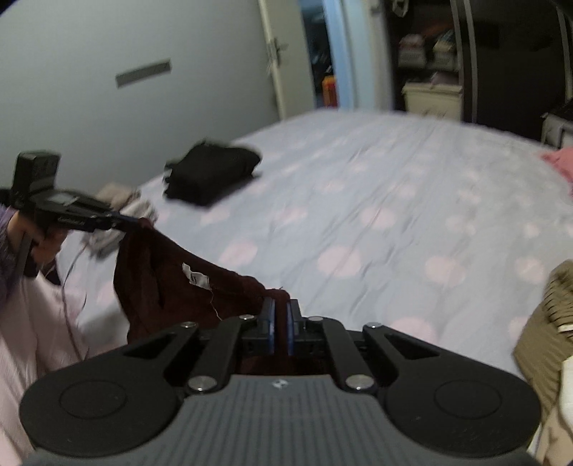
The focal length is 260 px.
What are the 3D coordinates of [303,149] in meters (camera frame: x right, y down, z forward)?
(0.082, -0.340, 0.954)

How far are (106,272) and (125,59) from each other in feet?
5.22

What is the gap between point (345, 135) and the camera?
3.405ft

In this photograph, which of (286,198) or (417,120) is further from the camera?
(417,120)

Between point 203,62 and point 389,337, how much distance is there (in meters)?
2.18

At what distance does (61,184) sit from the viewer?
49.11 inches

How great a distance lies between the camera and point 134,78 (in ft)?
4.44

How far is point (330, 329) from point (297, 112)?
2.58 m

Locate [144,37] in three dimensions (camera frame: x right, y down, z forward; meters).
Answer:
(-0.936, -1.398, 1.256)

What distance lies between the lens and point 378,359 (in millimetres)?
73

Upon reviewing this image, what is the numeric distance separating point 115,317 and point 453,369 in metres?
0.52

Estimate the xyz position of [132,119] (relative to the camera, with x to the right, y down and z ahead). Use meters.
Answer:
(-0.995, -0.815, 1.467)

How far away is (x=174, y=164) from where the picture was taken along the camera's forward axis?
726mm

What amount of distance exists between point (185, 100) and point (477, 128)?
1.91 meters

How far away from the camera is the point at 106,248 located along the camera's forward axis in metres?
0.59

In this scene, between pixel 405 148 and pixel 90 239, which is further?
pixel 405 148

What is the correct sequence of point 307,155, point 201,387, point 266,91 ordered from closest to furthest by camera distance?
point 201,387
point 307,155
point 266,91

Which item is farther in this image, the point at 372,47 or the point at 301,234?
the point at 372,47

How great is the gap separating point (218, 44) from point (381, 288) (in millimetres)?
2147

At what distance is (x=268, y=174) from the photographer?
2.629 feet

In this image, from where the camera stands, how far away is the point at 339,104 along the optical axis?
11.746 ft

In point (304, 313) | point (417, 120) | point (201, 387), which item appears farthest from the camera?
point (417, 120)

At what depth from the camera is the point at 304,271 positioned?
44.0cm
